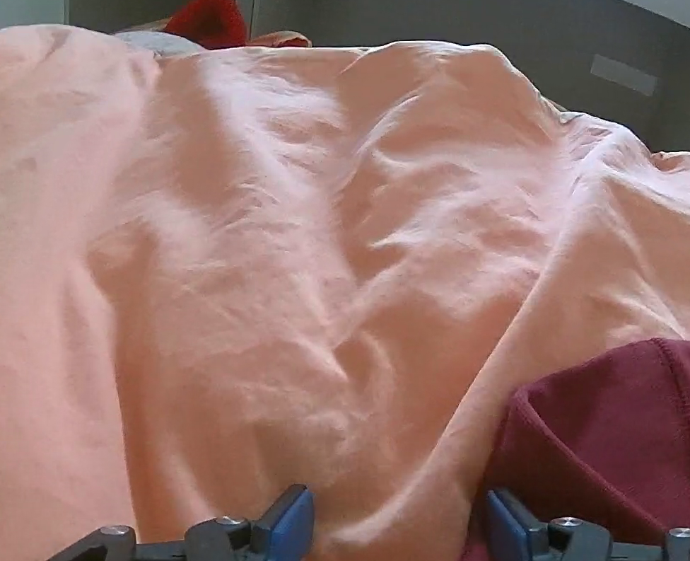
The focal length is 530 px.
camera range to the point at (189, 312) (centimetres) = 19.9
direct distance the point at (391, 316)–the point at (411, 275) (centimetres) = 2.4
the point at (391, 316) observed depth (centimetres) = 21.0
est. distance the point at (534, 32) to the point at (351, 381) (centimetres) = 190.8
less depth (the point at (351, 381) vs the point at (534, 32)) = point at (351, 381)
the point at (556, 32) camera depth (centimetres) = 167.6
